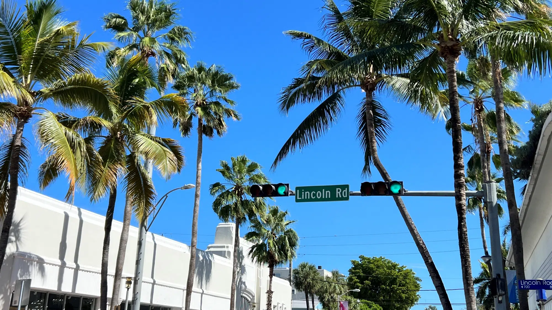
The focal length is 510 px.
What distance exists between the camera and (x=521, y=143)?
27.2 m

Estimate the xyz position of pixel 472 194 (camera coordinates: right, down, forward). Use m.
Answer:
(5.18, 1.05, 13.47)

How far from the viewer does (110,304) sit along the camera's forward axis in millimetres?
21250

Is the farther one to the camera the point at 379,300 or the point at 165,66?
the point at 379,300

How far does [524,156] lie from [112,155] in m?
22.0

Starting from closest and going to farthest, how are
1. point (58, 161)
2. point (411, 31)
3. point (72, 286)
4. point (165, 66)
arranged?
point (58, 161) → point (411, 31) → point (72, 286) → point (165, 66)

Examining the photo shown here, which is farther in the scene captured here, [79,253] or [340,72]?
[79,253]

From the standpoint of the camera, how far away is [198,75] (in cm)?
3077

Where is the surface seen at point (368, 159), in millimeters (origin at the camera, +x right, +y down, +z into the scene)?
(3570, 170, 19703)

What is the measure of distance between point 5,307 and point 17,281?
206 inches

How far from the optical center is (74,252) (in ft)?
68.2

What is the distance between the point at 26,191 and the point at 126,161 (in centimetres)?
448

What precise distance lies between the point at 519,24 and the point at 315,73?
7804 millimetres

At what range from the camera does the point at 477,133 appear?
28.6 metres

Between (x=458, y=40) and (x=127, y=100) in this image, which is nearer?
(x=458, y=40)

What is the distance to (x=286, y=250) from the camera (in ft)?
134

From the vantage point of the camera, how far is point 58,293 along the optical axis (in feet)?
65.5

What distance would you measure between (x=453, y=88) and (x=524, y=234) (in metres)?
11.8

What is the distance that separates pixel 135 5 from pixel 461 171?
20.0 m

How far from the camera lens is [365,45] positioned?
58.0ft

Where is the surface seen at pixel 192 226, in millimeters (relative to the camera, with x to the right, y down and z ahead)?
(-4722, 4074, 28906)

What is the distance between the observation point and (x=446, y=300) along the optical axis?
14.1m

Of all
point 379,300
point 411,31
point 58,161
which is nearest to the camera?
point 58,161
